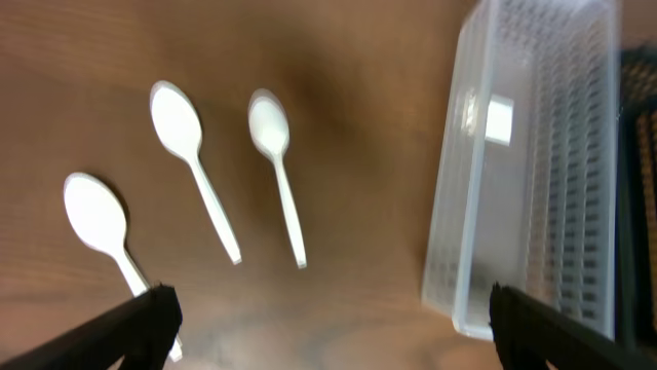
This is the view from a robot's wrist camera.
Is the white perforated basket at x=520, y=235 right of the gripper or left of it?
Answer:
Going by the photo, right.
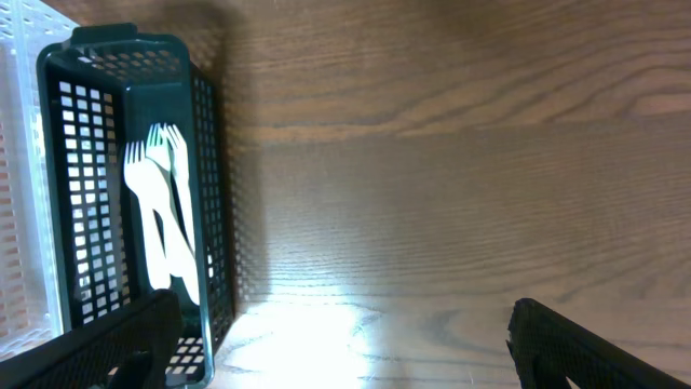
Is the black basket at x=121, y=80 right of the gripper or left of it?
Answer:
Going by the photo, left.
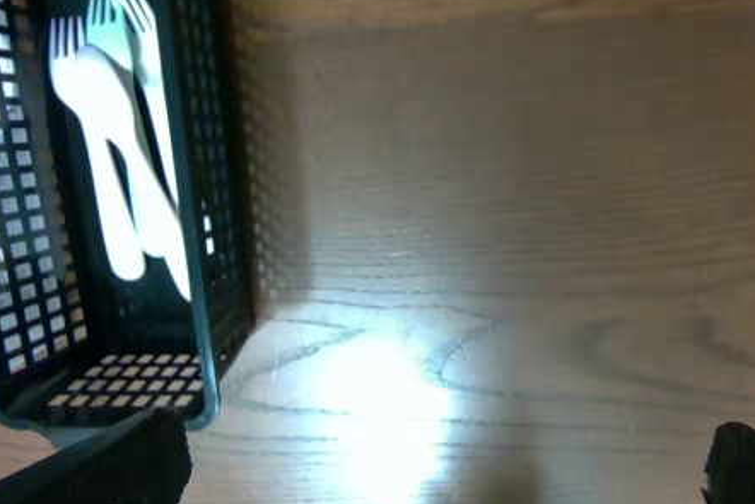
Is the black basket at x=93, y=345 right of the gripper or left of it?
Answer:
Going by the photo, left.
